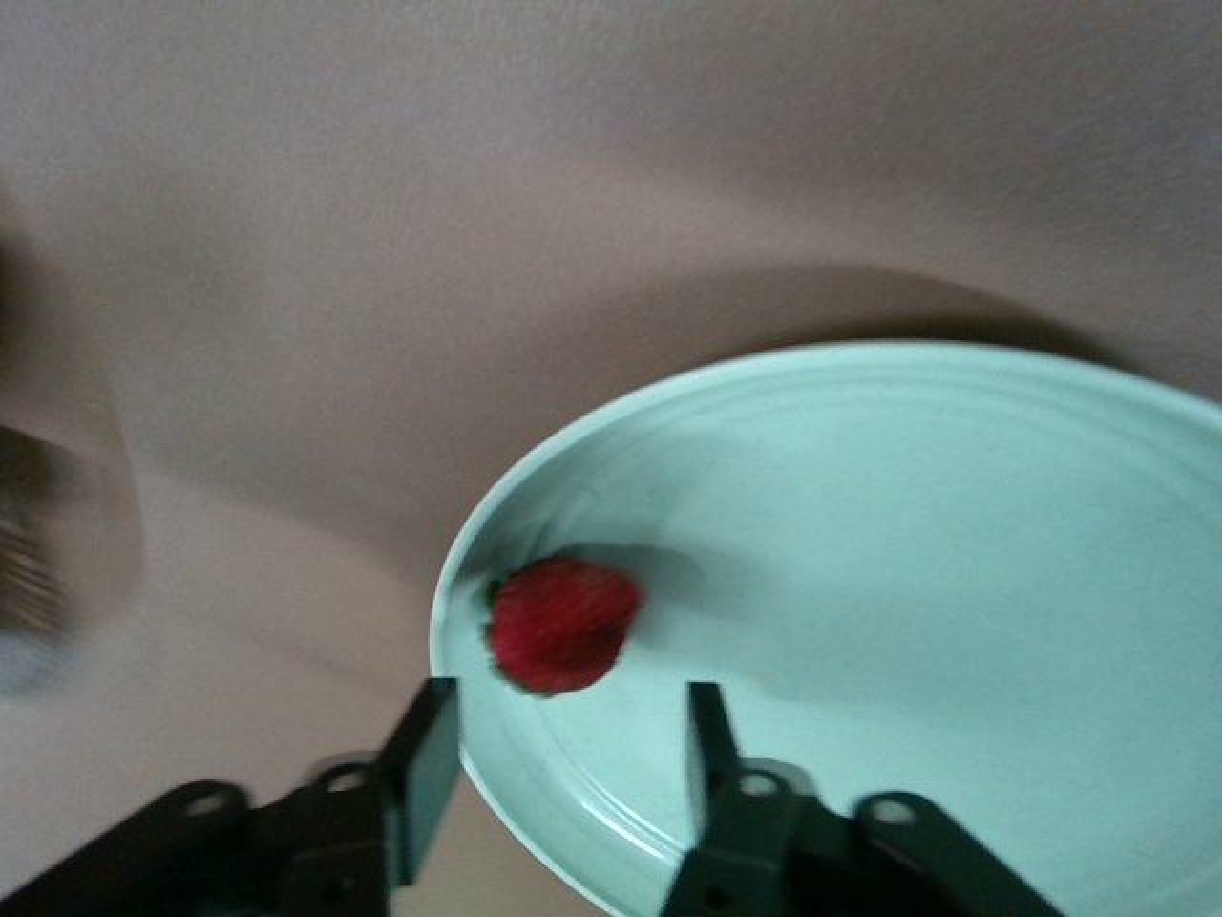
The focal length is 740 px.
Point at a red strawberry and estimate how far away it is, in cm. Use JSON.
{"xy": [562, 612], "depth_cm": 15.5}
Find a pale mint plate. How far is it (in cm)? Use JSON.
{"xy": [936, 558], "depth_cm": 14.8}
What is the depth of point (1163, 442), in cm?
11.7
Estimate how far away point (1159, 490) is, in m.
0.124
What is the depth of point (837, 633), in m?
0.166
